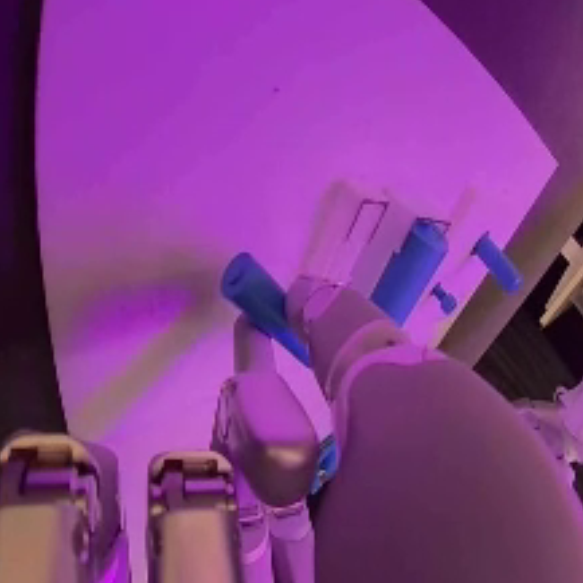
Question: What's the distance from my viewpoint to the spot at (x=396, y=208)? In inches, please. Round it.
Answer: ~6 in

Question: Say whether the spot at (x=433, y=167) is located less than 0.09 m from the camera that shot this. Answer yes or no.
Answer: no

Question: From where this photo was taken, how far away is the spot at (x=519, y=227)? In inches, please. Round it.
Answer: ~13 in

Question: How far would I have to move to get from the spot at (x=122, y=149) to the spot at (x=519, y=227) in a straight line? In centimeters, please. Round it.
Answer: ~37 cm

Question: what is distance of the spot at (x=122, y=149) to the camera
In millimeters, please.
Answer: ~92 mm

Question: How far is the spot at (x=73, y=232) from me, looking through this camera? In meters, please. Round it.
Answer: ~0.09 m

